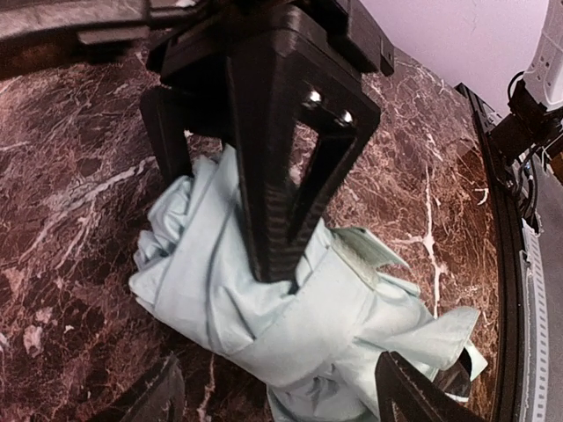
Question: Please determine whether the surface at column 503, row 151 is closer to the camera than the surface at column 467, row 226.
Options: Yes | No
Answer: No

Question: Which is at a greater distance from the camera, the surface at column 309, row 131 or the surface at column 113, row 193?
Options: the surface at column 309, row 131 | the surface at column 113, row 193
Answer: the surface at column 309, row 131

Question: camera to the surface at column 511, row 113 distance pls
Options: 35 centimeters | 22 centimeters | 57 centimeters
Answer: 35 centimeters

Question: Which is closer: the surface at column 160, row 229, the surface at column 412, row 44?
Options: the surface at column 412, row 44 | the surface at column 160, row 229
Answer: the surface at column 160, row 229

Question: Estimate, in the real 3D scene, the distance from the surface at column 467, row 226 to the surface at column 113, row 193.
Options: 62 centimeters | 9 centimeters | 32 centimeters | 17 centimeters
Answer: 32 centimeters

